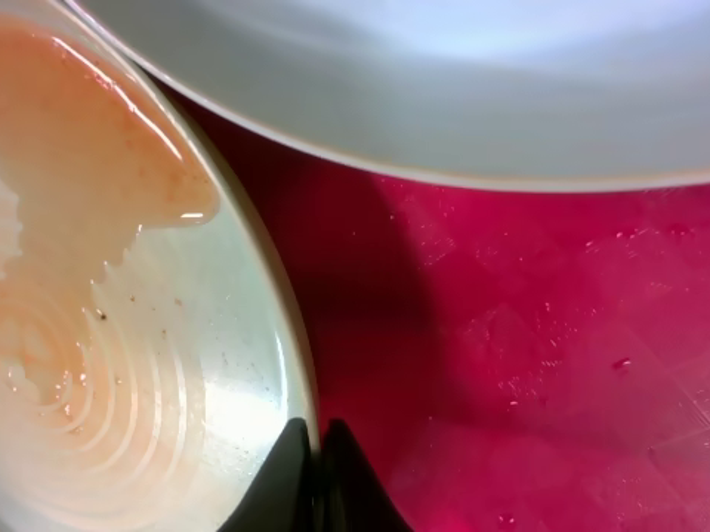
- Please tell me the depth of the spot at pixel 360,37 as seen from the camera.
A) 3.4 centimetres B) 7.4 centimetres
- B
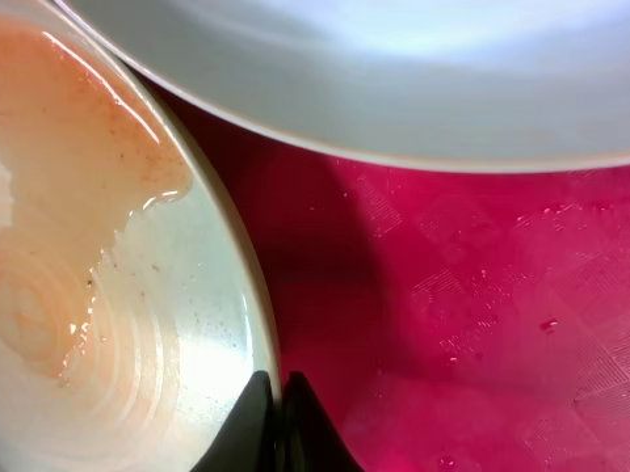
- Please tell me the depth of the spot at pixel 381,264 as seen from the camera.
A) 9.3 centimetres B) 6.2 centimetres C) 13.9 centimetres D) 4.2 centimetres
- A
